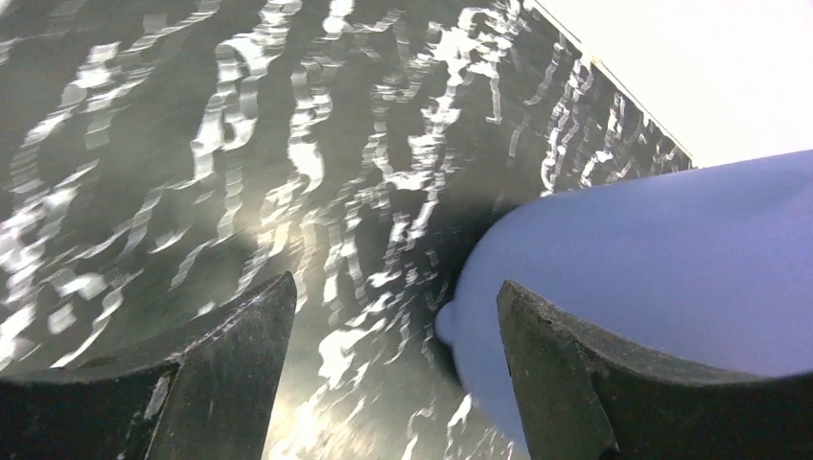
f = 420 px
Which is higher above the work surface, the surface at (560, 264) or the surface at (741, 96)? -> the surface at (560, 264)
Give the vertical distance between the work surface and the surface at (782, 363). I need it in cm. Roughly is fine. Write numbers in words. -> twenty-two centimetres
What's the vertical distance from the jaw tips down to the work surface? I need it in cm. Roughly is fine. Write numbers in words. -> fifteen centimetres
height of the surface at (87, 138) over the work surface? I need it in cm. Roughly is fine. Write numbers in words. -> zero centimetres
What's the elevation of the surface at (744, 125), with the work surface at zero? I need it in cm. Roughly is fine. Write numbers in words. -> five centimetres
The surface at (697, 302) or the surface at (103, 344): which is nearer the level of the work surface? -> the surface at (103, 344)
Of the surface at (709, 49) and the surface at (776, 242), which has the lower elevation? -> the surface at (709, 49)
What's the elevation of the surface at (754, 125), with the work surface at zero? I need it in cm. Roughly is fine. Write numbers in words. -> six centimetres
